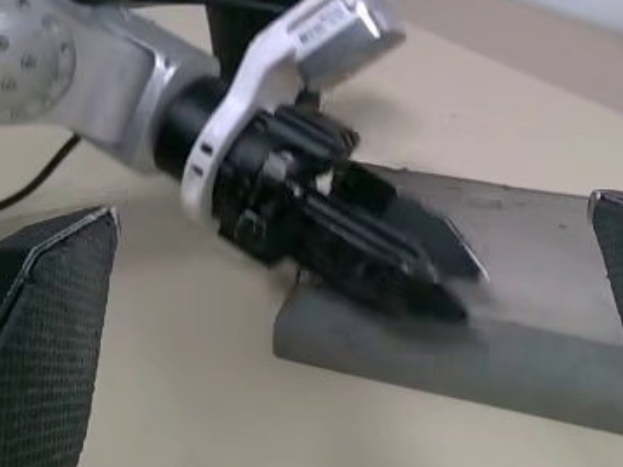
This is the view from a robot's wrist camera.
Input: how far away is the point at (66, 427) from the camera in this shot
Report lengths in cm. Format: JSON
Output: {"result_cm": 7.9}
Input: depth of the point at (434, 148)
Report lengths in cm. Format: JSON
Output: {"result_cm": 46.2}
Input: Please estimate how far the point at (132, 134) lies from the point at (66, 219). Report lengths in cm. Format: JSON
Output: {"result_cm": 21.2}
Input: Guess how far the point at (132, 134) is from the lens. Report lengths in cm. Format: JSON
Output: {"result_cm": 29.4}
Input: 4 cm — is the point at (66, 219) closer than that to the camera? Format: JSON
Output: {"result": false}
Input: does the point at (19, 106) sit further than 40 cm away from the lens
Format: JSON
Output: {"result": false}
